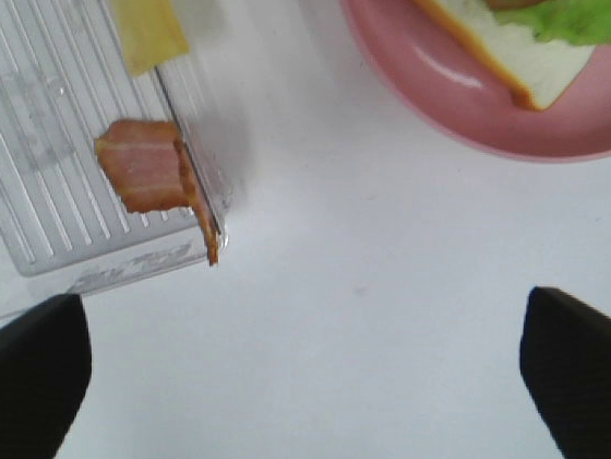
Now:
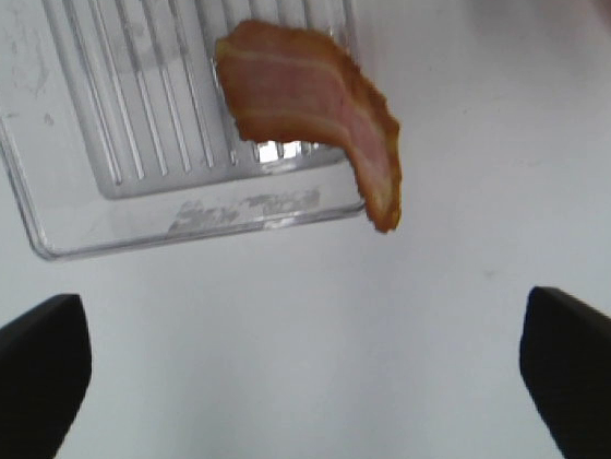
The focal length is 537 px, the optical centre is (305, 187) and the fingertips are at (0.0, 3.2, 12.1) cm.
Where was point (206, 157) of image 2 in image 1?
[103, 231]
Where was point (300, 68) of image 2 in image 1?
[166, 151]
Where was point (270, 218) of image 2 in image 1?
[146, 270]
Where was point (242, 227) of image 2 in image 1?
[123, 281]
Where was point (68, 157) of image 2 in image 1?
out of view
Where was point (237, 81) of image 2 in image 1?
[116, 167]
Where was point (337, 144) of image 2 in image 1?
[190, 204]
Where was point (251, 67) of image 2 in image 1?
[126, 155]
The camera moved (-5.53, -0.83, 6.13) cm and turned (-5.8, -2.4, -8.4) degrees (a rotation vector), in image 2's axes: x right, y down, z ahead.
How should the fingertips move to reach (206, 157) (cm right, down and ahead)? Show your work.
Match in image 1: (103, 231)
Lens distortion: small
Corrected for the turn = (103, 231) rotated by (5.8, 2.4, 8.4) degrees = (128, 149)
Parallax in x = 128 − 206 = -78 px
Pixels from centre = 128 − 305 = -177 px
Depth = (focal length × move right − pixels from centre × move ahead) / parallax = (537 × (-5.53) − (-177) × 6.13) / (-78) = (-2969.61 − (-1085.01)) / (-78) = -1884.6 / (-78) = 24.2 cm
Right of the camera = (x − centre x) × depth / focal length = (206 − 305) × 24.2 / 537 = -4.5 cm
Down from the camera = (y − centre y) × depth / focal length = (157 − 187) × 24.2 / 537 = -1.4 cm
From the fingertips = (right, down, depth) − fingertips = (-4.5, -1.4, 24.2) − (0.0, 3.2, 12.1) = (-4.5, -4.6, 12.1) cm
If I closed now, would that point be between the fingertips? no
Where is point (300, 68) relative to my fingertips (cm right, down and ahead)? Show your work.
Match in image 1: (166, 151)
Lens distortion: small
Corrected for the turn = (166, 151) rotated by (5.8, 2.4, 8.4) degrees = (199, 78)
Parallax in x = 199 − 300 = -101 px
Pixels from centre = 199 − 305 = -106 px
Depth = (focal length × move right − pixels from centre × move ahead) / parallax = (537 × (-5.53) − (-106) × 6.13) / (-101) = (-2969.61 − (-649.78)) / (-101) = -2319.83 / (-101) = 23.0 cm
Right of the camera = (x − centre x) × depth / focal length = (300 − 305) × 23.0 / 537 = -0.2 cm
Down from the camera = (y − centre y) × depth / focal length = (68 − 187) × 23.0 / 537 = -5.1 cm
From the fingertips = (right, down, depth) − fingertips = (-0.2, -5.1, 23.0) − (0.0, 3.2, 12.1) = (-0.2, -8.3, 10.9) cm
If I closed now, would that point be between the fingertips? no
